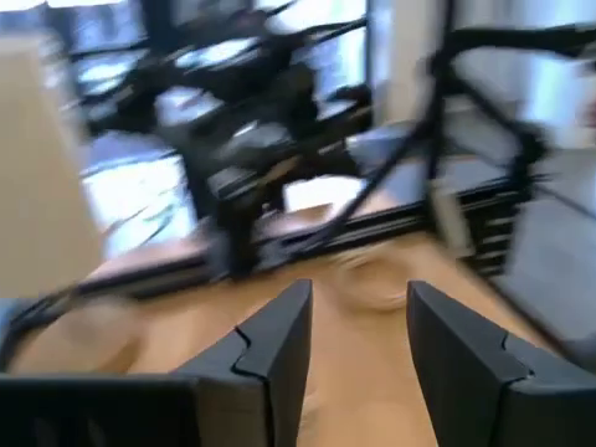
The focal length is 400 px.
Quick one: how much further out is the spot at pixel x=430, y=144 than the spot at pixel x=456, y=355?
24.6 inches
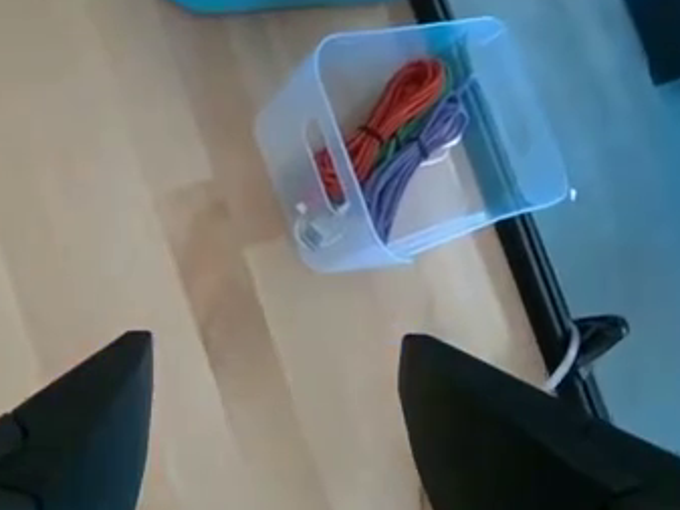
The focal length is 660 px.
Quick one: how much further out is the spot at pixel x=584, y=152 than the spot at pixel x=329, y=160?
76.0 inches
